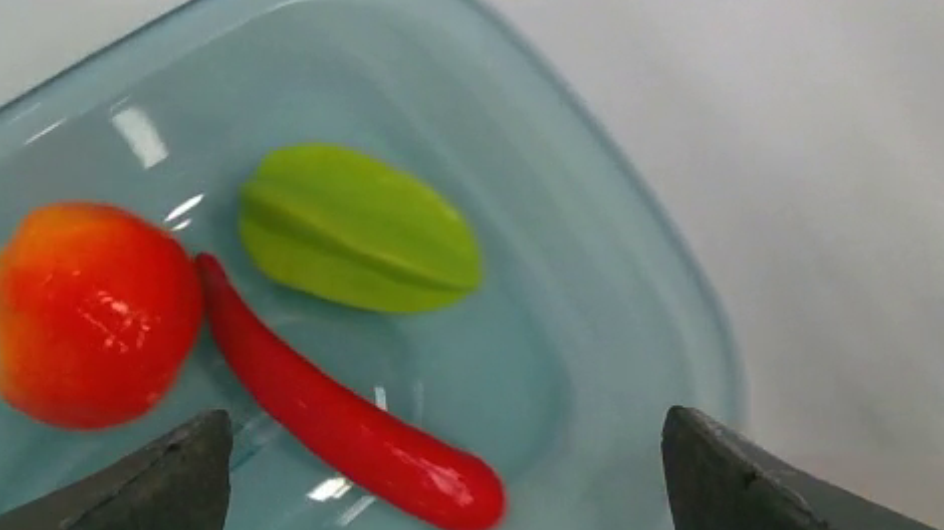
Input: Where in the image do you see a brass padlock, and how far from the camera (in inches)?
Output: The camera can't see the brass padlock from here.
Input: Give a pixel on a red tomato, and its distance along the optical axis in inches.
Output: (91,310), 10 inches
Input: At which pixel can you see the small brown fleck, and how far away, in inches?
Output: No small brown fleck in view, so I can't say.
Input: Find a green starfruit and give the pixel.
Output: (362,227)
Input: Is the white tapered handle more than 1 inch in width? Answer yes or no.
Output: I can't find the white tapered handle in this picture.
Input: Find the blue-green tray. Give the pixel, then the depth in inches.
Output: (693,308), 15 inches
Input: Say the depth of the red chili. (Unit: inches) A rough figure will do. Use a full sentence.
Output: The red chili appears at a camera distance of 12 inches.
